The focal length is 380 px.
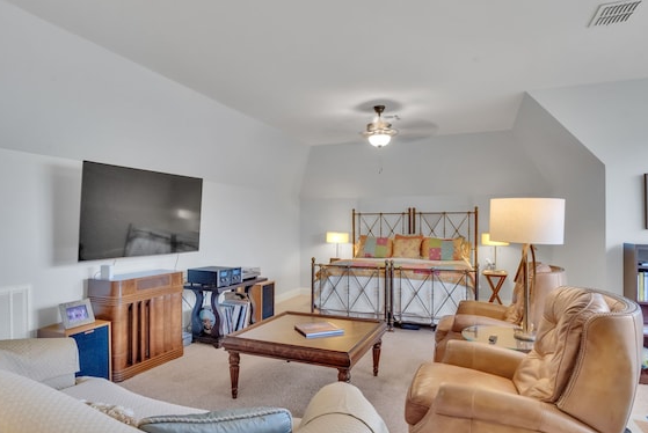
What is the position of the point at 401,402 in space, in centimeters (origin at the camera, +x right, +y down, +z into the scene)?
(59, 142, 289)

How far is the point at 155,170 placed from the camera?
426cm

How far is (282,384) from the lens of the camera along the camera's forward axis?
3.20 m

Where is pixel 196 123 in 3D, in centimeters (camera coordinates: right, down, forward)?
(-141, -103, 427)

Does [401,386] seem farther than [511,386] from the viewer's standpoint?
Yes

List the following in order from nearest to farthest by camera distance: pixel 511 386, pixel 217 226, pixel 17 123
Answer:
pixel 511 386 → pixel 17 123 → pixel 217 226

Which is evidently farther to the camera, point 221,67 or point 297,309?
point 297,309

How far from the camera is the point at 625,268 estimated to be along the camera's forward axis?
3.64 metres

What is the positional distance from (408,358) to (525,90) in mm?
2977

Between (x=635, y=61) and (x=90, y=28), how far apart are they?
422 cm

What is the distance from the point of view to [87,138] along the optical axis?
11.1ft

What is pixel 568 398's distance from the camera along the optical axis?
1.60 m

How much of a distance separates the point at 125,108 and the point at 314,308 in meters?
3.50

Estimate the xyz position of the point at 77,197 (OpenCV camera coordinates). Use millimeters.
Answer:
(-2262, -173, 3492)

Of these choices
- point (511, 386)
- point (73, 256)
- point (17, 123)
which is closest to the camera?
point (511, 386)

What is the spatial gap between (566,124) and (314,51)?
2673 millimetres

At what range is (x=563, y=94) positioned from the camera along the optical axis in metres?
3.87

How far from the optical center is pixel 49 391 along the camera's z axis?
98 centimetres

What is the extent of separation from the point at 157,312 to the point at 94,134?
1.73 m

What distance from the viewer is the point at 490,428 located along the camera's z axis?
1649 mm

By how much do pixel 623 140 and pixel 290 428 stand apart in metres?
4.16

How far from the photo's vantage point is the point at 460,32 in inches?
109

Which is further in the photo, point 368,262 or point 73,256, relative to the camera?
point 368,262
